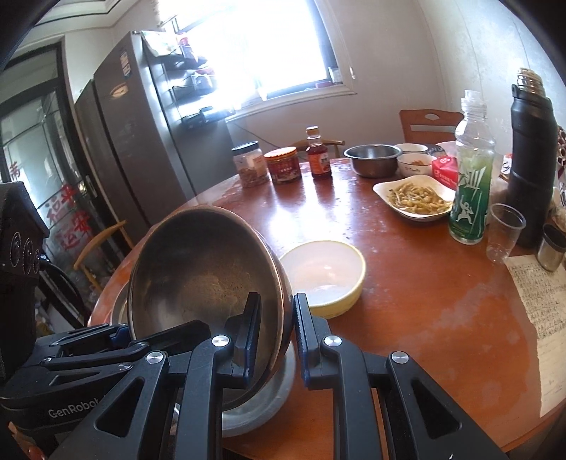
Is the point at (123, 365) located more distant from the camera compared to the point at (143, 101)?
no
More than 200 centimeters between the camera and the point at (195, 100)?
no
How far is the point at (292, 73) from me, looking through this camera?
approximately 116.0 centimeters
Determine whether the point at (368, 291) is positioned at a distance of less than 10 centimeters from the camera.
no
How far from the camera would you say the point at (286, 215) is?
approximately 47.7 centimeters
